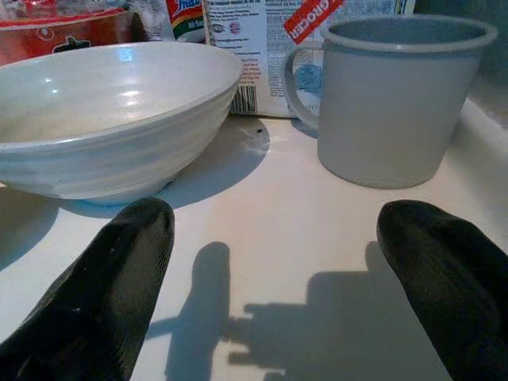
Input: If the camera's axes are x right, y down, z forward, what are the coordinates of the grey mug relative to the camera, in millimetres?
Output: 69, -43, 153
